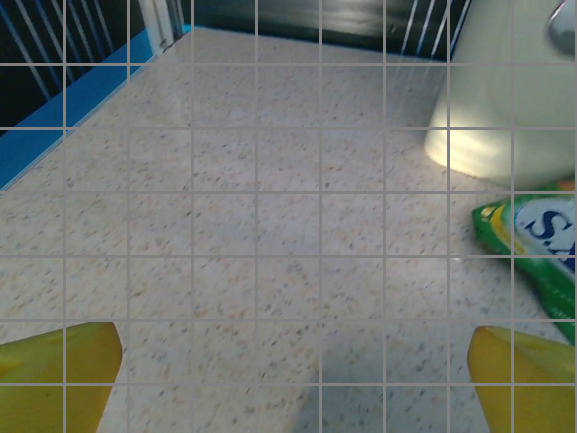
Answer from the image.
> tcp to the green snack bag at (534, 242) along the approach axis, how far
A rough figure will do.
Around 114mm
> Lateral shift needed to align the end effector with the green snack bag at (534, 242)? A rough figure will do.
Right by 144mm
